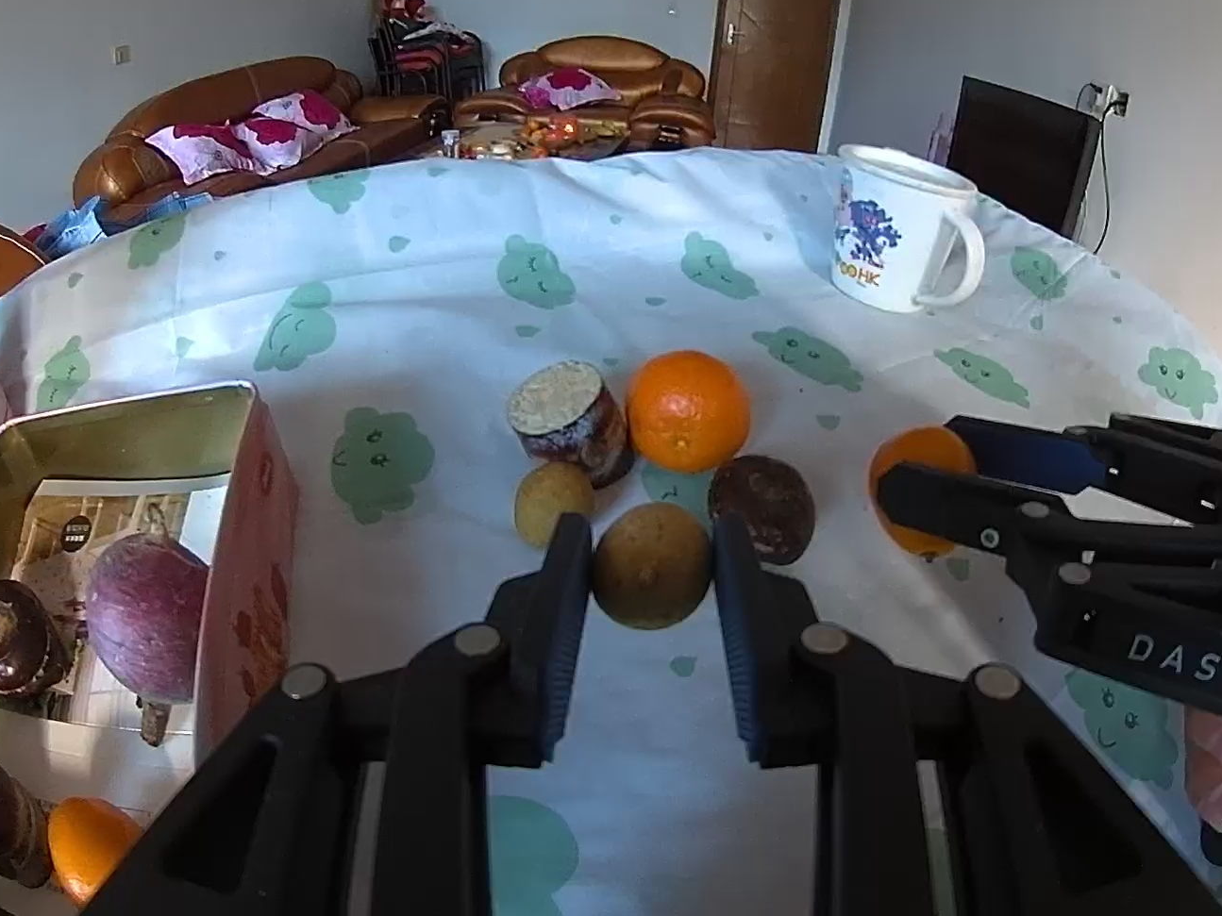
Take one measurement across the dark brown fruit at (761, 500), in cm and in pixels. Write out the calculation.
Physical size ≈ 3.9 cm
Endpoints: (721, 468), (810, 540)
Size in pixels = √((810 - 721)² + (540 - 468)²) = 114 px
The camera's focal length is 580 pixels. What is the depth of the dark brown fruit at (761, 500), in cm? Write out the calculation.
Distance = focal length · physical size / size in pixels = 580 · 3.9 / 114 = 19.8 cm
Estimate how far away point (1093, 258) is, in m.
0.370
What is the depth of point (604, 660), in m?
0.154
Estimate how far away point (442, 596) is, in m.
0.165
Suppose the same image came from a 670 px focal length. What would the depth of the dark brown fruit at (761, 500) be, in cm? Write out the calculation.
Distance = focal length · physical size / size in pixels = 670 · 3.9 / 114 = 22.9 cm
